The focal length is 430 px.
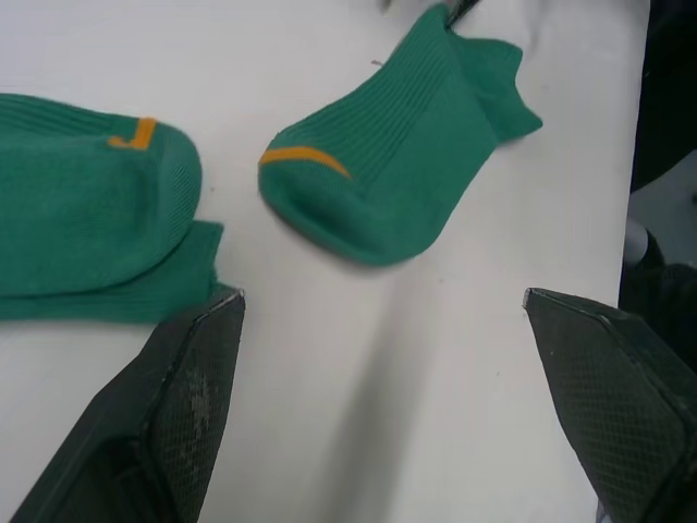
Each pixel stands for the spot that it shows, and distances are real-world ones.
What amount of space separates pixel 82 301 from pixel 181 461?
85mm

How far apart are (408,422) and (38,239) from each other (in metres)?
0.134

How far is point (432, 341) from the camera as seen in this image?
17.1 cm

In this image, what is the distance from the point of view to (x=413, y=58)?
21.4cm

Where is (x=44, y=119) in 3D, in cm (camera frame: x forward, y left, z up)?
(14.4, 10.4, 4.8)

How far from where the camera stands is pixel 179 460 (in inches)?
2.50

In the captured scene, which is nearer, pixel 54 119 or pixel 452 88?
pixel 54 119

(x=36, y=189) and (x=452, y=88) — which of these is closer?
(x=36, y=189)

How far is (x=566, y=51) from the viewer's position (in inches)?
11.41

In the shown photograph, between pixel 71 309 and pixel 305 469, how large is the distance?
8.7 cm

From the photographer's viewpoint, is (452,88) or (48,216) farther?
(452,88)

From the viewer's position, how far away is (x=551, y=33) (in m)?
0.292

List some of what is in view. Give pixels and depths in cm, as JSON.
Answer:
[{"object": "folded sock", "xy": [99, 229], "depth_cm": 13.3}, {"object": "flat sock", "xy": [392, 163], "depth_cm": 18.4}]

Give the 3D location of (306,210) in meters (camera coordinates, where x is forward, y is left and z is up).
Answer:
(0.171, 0.017, 0.020)

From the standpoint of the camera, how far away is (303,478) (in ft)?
0.445

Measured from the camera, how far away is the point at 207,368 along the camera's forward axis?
75 millimetres

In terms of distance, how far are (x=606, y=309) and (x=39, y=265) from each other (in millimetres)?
145

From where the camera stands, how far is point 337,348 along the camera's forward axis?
15.8 cm
